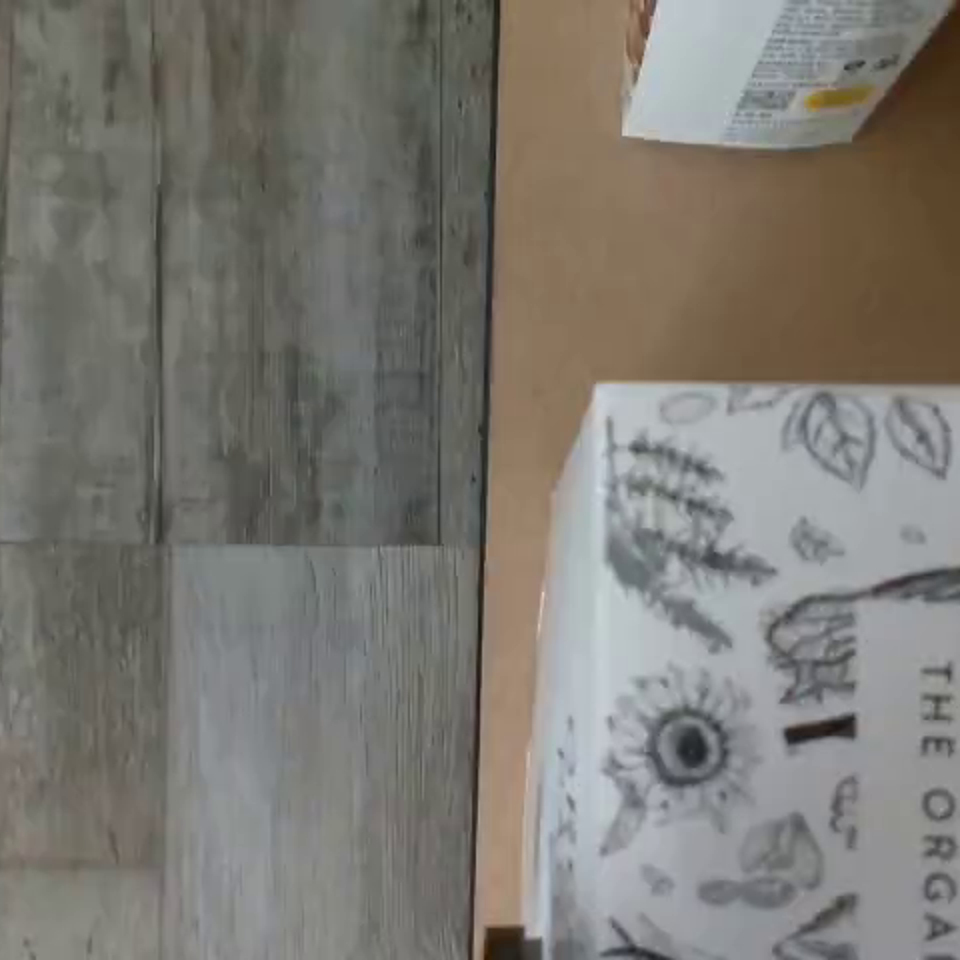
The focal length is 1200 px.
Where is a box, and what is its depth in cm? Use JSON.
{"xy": [779, 75], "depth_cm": 25.5}
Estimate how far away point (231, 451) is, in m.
0.371
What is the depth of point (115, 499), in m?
0.369
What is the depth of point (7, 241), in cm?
37.3
